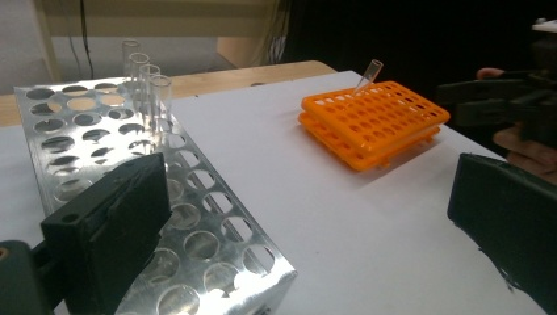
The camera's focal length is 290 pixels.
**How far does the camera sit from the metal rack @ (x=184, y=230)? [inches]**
6.5 in

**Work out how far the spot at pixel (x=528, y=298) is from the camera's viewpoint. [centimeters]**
27.5 cm

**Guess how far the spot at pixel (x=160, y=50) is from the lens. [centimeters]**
211.1 cm

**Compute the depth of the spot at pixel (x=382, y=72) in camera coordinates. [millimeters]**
1266 mm

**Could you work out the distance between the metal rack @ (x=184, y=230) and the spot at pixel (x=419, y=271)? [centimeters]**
22.8 cm

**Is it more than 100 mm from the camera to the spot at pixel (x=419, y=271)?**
yes

